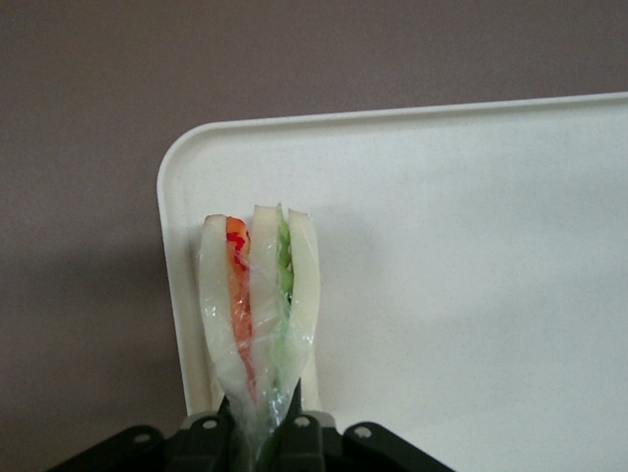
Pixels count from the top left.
* **depth of point [102, 129] (inches):** 8.5
* **point [99, 162] camera range (inches):** 8.5
* **point [81, 126] distance from lens (inches):** 8.5
* **range point [437, 71] to point [81, 126] (inches):** 8.2
* **point [352, 277] depth (inches):** 9.0
* **distance between point [352, 277] and point [172, 268] (inches):** 4.1
* **viewer distance to point [437, 71] (inches):** 9.1
